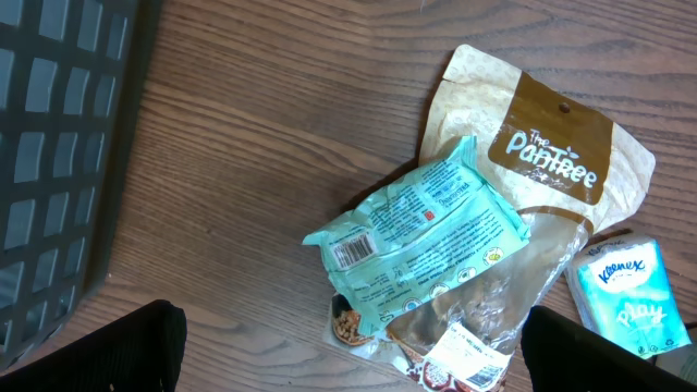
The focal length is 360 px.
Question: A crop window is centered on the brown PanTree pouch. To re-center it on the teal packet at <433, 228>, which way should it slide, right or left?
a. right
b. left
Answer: b. left

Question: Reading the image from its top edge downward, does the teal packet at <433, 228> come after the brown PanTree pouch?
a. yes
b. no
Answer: a. yes

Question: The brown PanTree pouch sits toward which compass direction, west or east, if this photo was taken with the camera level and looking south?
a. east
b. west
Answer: b. west

